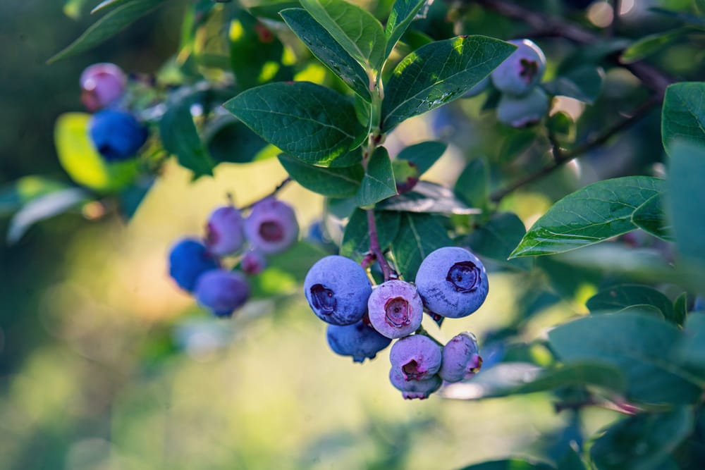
[INFO] real distance the blueberry near <452, 282> to the green leaf near <589, 215>: 0.033 m
[INFO] distance from camera to the green leaf near <589, 215>: 0.194 m
[INFO] gripper opening for the blueberry near <452, 282>: 0.016 m
